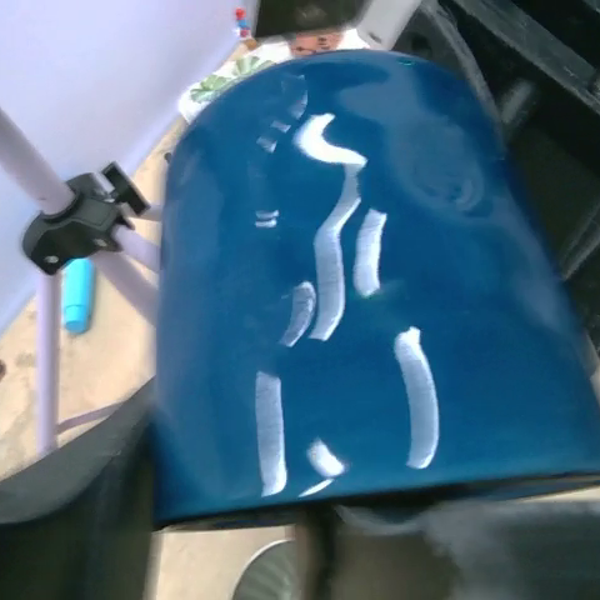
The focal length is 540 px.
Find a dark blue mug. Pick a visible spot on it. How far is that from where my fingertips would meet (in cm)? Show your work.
Where the fingertips would meet: pixel (225, 393), depth ≈ 14.8 cm
Dark blue mug: pixel (376, 363), depth ≈ 7.8 cm
Ahead = object depth − fingertip depth = 7.8 − 14.8 = -7.0 cm
Right of the fingertips ≈ 2.6 cm
Down from the fingertips ≈ -1.6 cm
Distance = √(ahead² + right² + down²) = √((-7.0)² + 2.6² + (-1.6)²) = 7.6 cm
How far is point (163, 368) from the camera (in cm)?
10.2
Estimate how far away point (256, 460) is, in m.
0.078
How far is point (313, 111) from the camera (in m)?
0.099
